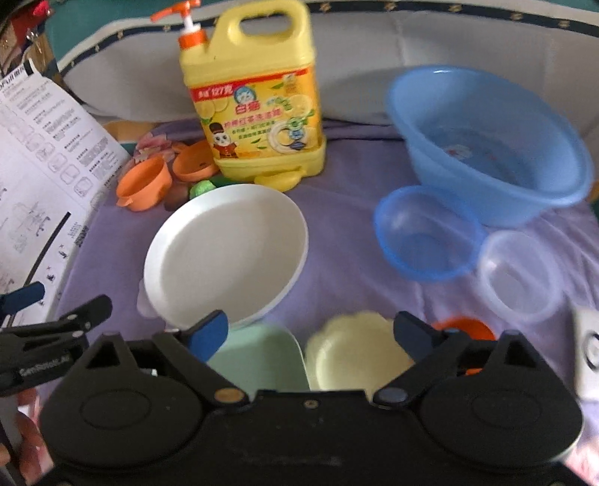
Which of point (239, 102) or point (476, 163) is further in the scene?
point (476, 163)

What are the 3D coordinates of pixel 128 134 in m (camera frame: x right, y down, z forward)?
(-0.399, -0.247, 0.477)

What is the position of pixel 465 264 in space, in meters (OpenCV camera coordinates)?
(0.136, 0.016, 0.216)

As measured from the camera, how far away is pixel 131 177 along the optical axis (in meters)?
0.380

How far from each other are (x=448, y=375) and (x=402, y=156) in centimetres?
35.1

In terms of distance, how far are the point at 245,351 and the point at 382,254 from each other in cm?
16.1

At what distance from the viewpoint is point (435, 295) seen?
0.782ft

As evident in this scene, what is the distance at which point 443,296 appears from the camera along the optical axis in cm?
23.7

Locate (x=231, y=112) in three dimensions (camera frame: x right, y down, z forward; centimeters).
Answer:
(-8.8, -15.2, 27.9)

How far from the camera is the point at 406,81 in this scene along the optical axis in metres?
0.298

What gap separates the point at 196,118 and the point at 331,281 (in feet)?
1.145

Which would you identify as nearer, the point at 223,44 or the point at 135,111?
the point at 223,44

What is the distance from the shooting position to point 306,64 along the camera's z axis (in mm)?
240

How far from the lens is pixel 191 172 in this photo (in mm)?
387

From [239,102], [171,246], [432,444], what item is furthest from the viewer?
[171,246]

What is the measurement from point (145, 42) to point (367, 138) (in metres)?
0.420

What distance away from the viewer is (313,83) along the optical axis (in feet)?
0.865

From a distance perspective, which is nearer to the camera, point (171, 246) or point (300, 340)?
point (300, 340)

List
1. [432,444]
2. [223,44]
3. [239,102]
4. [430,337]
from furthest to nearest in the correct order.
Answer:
[239,102], [223,44], [430,337], [432,444]

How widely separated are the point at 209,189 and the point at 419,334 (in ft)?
1.035

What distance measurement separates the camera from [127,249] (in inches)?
12.78

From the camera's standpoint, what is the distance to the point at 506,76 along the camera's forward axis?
288 mm

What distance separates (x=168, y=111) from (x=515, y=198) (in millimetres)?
506
